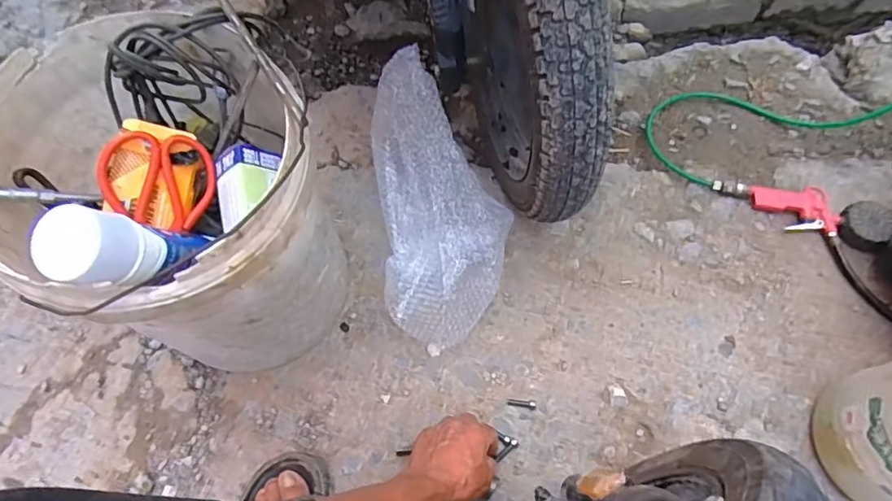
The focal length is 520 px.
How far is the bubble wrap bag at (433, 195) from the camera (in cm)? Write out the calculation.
Endpoints: (416, 45), (441, 347)
True span ≈ 41.4 cm
Apparent span = √((441 − 416)² + (347 − 45)²) = 303 px
Distance = focal length × true span / apparent span = 520 × 41.4 / 303 = 71.0 cm
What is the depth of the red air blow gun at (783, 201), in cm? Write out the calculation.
Endpoints: (711, 189), (829, 206)
True span ≈ 18.4 cm
Apparent span = √((829 − 711)² + (206 − 189)²) = 119 px
Distance = focal length × true span / apparent span = 520 × 18.4 / 119 = 80.4 cm
